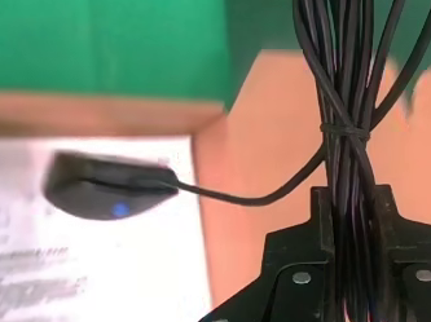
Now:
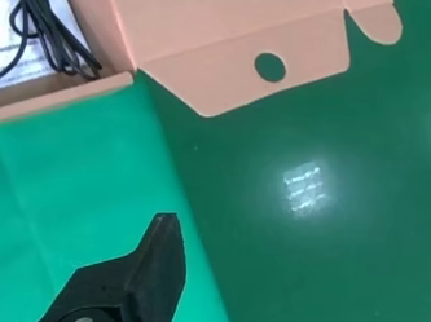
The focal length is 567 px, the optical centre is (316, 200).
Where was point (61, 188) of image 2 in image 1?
out of view
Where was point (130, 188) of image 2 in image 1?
out of view
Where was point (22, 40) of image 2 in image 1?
out of view
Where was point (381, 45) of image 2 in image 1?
out of view
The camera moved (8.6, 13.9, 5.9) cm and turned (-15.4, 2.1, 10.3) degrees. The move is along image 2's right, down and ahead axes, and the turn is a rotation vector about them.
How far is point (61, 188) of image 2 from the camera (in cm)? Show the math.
In image 1: out of view, so can't triangulate
Depth ~ 36.0 cm
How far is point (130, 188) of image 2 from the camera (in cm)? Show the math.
In image 1: out of view, so can't triangulate
Depth ~ 38.4 cm
